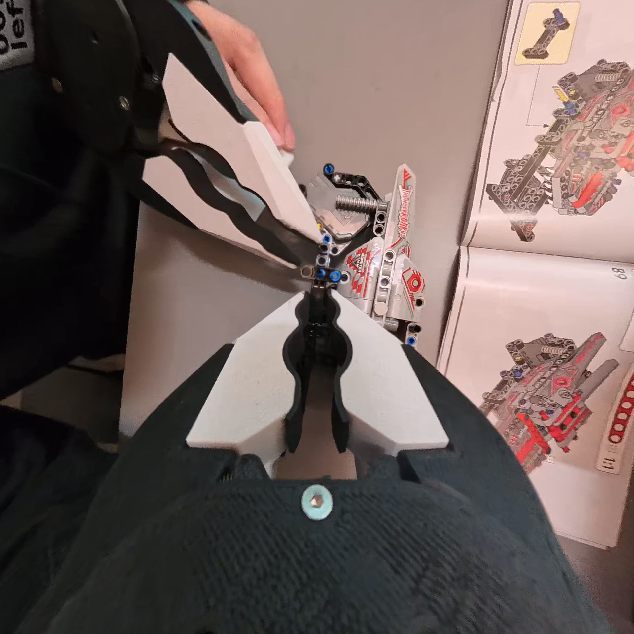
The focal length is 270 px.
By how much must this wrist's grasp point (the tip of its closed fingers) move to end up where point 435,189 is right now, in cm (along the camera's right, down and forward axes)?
(9.0, -8.3, 5.0)

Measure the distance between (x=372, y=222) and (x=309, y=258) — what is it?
0.052 meters

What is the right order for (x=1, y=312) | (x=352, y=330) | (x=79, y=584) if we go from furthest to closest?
(x=1, y=312)
(x=352, y=330)
(x=79, y=584)

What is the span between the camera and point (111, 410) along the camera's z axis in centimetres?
35.6

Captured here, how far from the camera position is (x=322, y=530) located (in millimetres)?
46

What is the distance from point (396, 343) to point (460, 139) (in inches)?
7.57

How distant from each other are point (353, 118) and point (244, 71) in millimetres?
98

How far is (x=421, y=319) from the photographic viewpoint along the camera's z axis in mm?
208

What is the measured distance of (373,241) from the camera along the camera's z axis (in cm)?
15.8

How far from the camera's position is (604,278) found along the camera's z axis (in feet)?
0.548

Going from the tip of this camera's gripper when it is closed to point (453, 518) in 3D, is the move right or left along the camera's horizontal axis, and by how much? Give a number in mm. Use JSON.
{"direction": "right", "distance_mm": 24}

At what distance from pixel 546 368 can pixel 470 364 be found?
0.046m

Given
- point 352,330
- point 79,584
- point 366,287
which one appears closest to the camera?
point 79,584

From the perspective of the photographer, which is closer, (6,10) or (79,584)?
(79,584)

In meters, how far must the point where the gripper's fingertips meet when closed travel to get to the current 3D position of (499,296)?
0.128

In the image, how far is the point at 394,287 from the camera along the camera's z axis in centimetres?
15.5

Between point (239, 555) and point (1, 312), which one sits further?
point (1, 312)

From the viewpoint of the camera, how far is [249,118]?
0.409 feet

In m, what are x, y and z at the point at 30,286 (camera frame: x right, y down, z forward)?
(-0.235, -0.025, 0.218)

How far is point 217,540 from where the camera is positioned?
4.5 cm

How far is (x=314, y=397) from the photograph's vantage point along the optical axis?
231mm

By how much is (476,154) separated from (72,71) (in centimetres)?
24.6

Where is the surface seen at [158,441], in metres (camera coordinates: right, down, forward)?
(-0.038, 0.030, 0.063)

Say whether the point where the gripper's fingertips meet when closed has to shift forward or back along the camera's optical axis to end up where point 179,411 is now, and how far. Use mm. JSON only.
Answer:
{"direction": "back", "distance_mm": 82}

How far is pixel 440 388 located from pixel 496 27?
27.1 cm

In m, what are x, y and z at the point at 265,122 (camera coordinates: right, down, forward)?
(-0.031, -0.118, 0.161)

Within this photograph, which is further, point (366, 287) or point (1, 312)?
point (1, 312)
